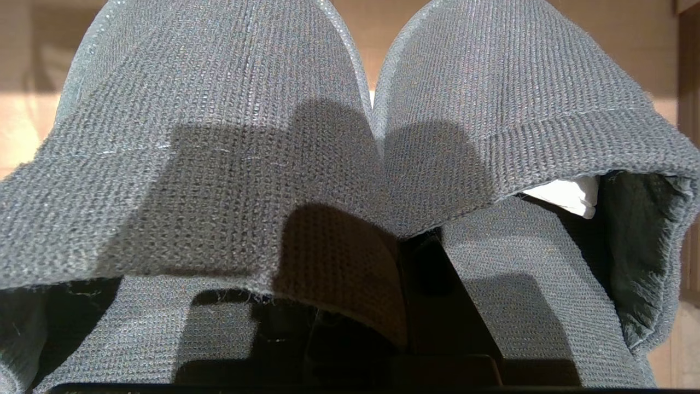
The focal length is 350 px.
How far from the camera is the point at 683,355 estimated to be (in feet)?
1.790

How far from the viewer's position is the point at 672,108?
538 mm

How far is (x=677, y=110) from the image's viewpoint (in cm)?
53.8

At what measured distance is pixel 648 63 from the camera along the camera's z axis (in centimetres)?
53.8
